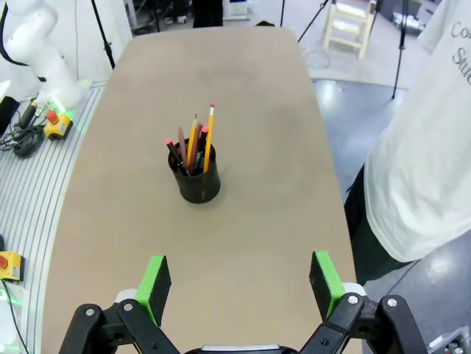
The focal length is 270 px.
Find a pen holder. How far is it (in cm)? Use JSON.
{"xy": [199, 188], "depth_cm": 46.4}
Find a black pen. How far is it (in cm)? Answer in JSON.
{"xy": [169, 143], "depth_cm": 43.9}
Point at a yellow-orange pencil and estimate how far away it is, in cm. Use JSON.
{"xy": [211, 113], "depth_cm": 42.9}
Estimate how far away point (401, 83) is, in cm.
215.4
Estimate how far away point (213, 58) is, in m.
0.751
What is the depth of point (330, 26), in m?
2.220
